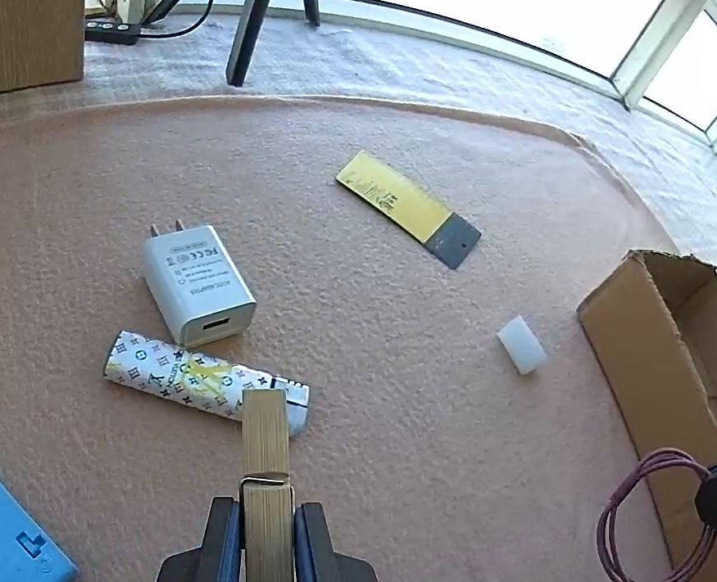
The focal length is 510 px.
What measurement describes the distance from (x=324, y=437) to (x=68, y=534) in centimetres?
11.6

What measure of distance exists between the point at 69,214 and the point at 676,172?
0.98m

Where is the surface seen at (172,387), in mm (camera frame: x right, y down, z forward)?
(-75, 39, 193)

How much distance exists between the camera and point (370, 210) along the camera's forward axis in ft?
1.08

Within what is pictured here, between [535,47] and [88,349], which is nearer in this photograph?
[88,349]

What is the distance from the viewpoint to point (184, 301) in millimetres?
205

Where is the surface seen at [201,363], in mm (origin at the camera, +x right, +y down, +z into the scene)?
(-66, 30, 204)

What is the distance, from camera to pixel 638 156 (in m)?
0.73

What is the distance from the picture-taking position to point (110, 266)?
0.23m

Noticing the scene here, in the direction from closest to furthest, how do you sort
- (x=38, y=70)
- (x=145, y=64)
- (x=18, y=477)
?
1. (x=18, y=477)
2. (x=38, y=70)
3. (x=145, y=64)

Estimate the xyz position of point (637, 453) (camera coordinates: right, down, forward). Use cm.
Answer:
(19.4, 9.8, 29.1)

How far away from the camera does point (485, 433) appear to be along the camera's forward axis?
0.25 metres

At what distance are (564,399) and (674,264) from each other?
0.17 m

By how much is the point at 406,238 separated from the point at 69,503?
24.6 centimetres

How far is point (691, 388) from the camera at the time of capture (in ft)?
0.84

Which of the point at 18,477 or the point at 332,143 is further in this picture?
the point at 332,143

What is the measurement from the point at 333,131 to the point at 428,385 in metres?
0.22

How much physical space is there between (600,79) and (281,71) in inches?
31.65

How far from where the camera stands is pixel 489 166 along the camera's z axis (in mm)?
439

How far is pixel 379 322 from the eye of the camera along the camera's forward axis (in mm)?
270

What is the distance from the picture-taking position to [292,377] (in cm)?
22.9

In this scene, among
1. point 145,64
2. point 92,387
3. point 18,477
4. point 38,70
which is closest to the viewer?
point 18,477

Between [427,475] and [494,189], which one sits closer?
[427,475]
